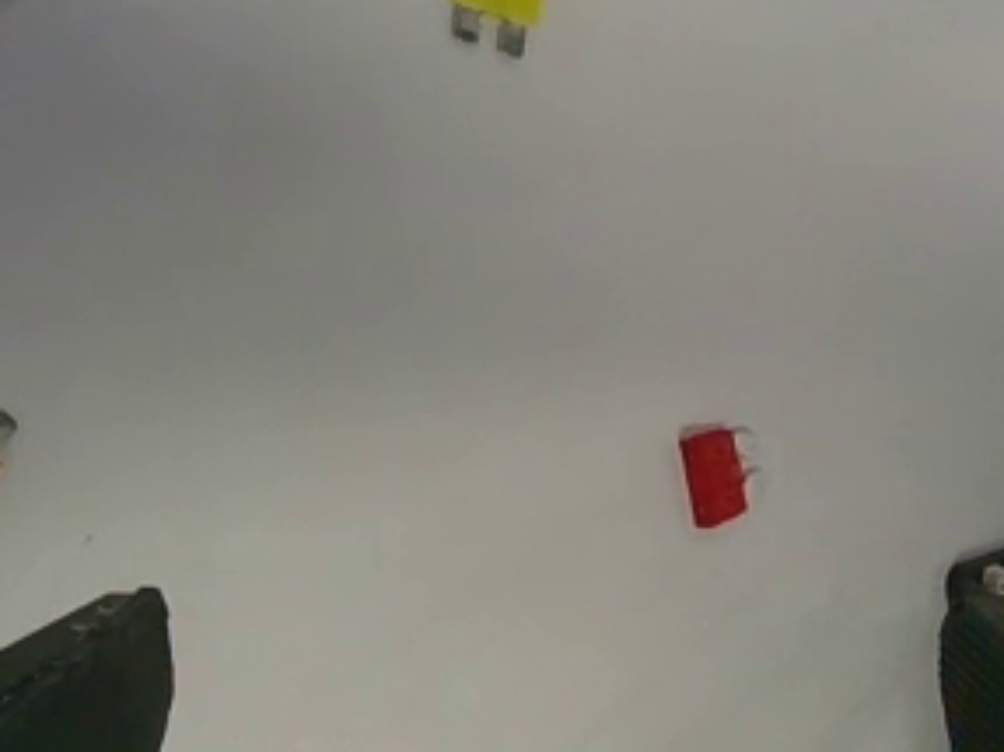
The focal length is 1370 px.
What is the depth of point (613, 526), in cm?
26.8
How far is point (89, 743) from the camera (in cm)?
13.1
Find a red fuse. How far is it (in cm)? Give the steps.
Location: (711, 452)
Edges: (709, 429), (726, 522)
Span in the image = √((726 - 709)² + (522 - 429)²) = 95 px
Actual span ≈ 1.9 cm
Distance from the camera = focal length · actual span / span in the image = 1370 · 1.9 / 95 = 27.4 cm
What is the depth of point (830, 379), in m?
0.301
